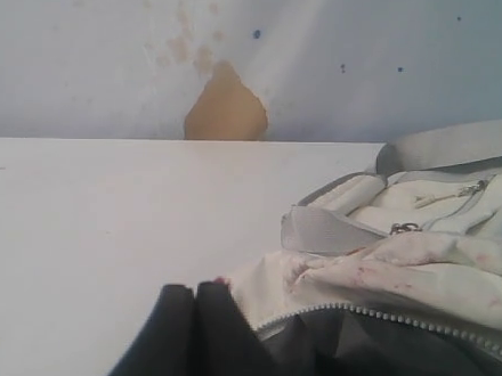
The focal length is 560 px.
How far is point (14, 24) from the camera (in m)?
0.75
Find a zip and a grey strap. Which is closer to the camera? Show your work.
Zip: at (476, 341), depth ≈ 23.1 cm
Grey strap: at (470, 147), depth ≈ 52.8 cm
Depths: 23.1 < 52.8
Closer: zip
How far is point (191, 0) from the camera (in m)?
0.73
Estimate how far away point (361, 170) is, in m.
0.67
